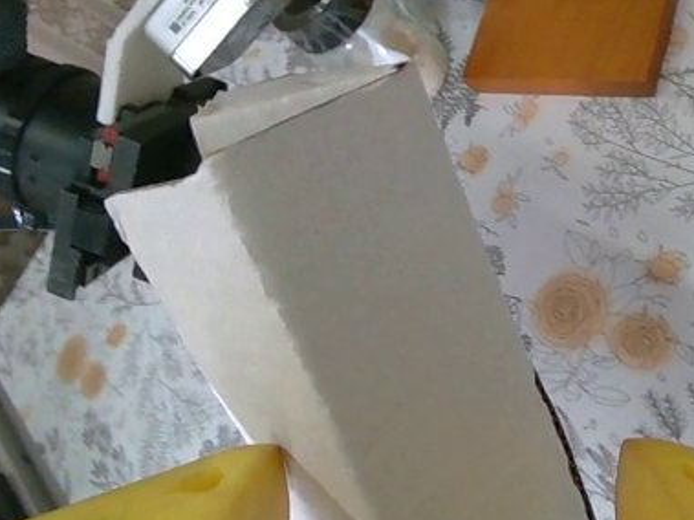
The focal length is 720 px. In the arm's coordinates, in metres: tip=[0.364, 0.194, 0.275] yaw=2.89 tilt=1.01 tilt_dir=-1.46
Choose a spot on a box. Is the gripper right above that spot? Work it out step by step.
Box: pixel (317, 266)
Where the gripper would land: (452, 475)
Error right in the image ~ -0.001 m
Error up in the image ~ 0.019 m
Image right, in the arm's axes = (cos(yaw), sin(yaw)) = (cos(2.89), sin(2.89)) = (-0.969, 0.249)
Image up, in the arm's axes = (-sin(yaw), cos(yaw)) = (-0.249, -0.969)
Move = error right * image right + error up * image up = -0.001 * (-0.969, 0.249) + 0.019 * (-0.249, -0.969) = (-0.004, -0.019) m
New position = tip + move = (0.364, 0.194) + (-0.004, -0.019) = (0.360, 0.175) m
Length of the move = sqrt((-0.004)**2 + (-0.019)**2) = 0.019 m
Lined up (within 0.02 m)? 0.019 < 0.02, so yes
